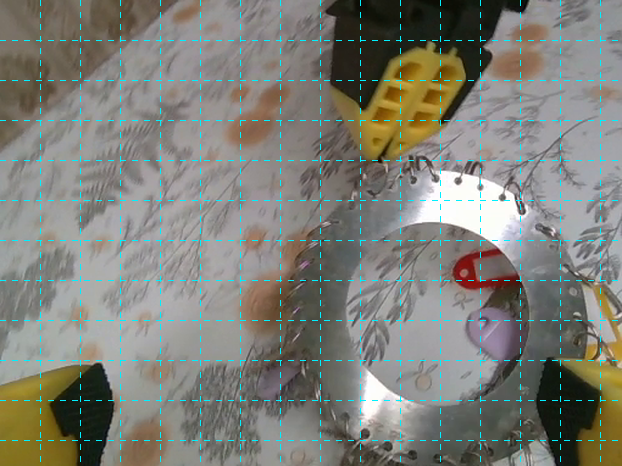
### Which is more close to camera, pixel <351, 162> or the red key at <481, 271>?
Pretty sure it's the red key at <481, 271>.

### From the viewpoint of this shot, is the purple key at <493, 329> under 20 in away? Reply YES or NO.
YES

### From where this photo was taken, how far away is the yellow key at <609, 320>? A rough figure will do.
Close to 9 in.

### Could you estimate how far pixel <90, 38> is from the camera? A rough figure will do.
Looks like 23 in.

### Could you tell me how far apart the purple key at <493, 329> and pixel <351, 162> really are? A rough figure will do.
6 in

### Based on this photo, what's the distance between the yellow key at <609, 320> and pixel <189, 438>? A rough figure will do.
Roughly 9 in in a straight line.

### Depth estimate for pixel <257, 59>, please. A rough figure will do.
Around 18 in.

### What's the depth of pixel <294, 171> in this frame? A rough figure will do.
Pixel <294, 171> sits about 14 in away.

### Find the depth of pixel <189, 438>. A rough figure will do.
Estimated at 10 in.

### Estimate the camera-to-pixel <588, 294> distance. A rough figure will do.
The depth is 10 in.

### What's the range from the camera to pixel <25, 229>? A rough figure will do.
That's 16 in.

